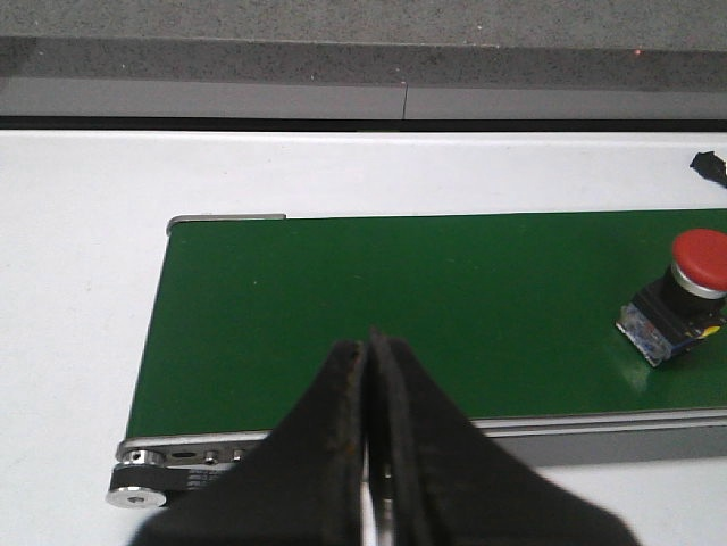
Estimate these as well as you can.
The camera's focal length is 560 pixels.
pixel (456, 51)-pixel (189, 309) closer to camera: Pixel (189, 309).
pixel (449, 386)-pixel (578, 464) closer to camera: Pixel (449, 386).
pixel (22, 149)-pixel (535, 446) closer to camera: Pixel (535, 446).
pixel (606, 437) range from camera: 326 millimeters.
